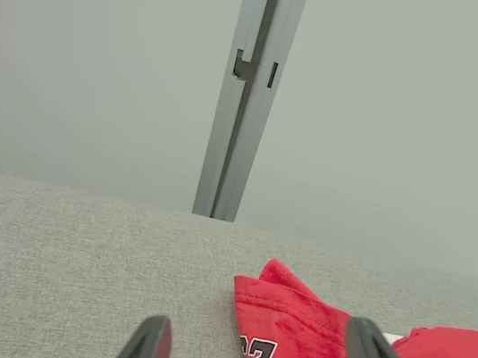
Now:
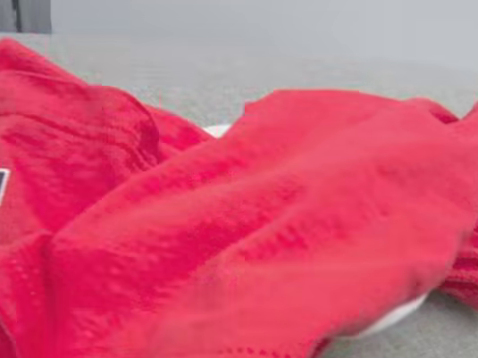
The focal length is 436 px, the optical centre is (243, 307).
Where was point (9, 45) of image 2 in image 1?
[277, 265]
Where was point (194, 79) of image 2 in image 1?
[359, 285]
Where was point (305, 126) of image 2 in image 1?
[453, 357]
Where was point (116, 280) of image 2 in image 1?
out of view
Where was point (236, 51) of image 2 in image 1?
[385, 264]
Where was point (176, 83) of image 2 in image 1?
[347, 287]
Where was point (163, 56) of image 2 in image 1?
[336, 262]
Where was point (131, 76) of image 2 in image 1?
[318, 276]
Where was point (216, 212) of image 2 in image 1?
out of view
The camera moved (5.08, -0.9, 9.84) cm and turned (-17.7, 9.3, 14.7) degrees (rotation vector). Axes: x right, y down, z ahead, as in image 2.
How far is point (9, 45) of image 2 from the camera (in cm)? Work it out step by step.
Same point in image 1: (277, 265)
Lens distortion: too large to triangulate
Estimated depth ≈ 17.0 cm
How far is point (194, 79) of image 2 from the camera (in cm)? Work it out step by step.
Same point in image 1: (359, 285)
Lens distortion: small
With the camera's turn undone = (359, 285) rotated by (17.7, -9.3, -14.7) degrees = (264, 125)
Shift in x = 264 - 194 = 70 px
Pixels from centre = 264 - 243 = 21 px
Depth = (focal length * move right - pixels from centre * move ahead) / shift = (436 * 5.08 - 21 * 9.84) / 70 = (2214.88 - 206.64) / 70 = 2008.24 / 70 = 28.7 cm
